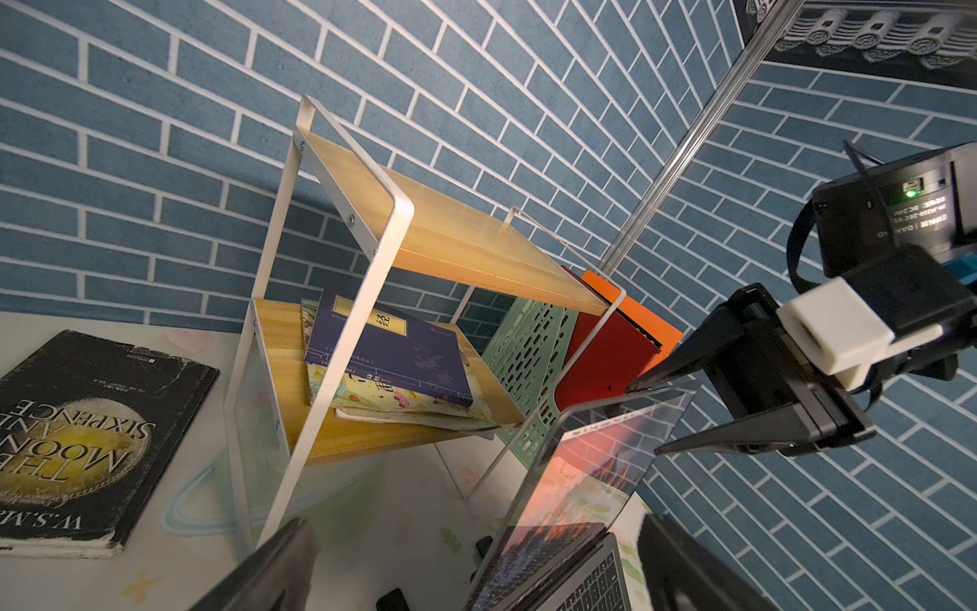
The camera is 39 cm above the table.
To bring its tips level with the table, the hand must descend 32 cm.
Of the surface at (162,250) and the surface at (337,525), the surface at (337,525) is lower.
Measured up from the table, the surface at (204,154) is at 23 cm.
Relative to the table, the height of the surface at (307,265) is 13 cm.
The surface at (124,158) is 20 cm above the table.
